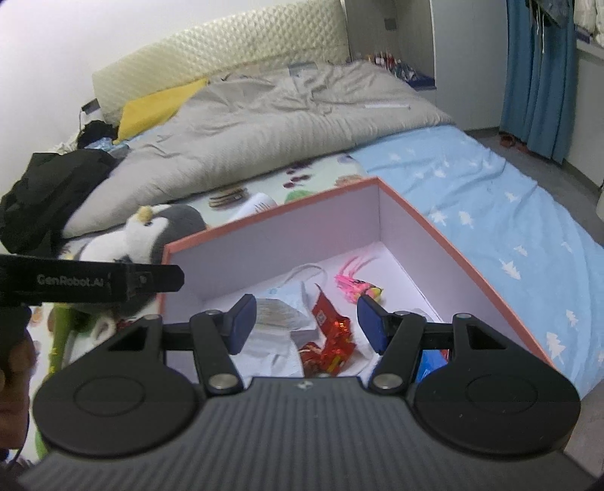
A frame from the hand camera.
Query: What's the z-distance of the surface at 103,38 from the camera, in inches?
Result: 47.3 inches from the camera.
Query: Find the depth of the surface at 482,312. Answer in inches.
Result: That's 8.7 inches.
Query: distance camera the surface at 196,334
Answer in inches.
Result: About 3.1 inches from the camera.
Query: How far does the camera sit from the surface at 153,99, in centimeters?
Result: Depth: 146.5 centimeters.
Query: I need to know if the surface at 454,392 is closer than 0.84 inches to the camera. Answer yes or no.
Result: no
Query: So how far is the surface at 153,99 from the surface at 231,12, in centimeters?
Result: Roughly 77.8 centimeters.
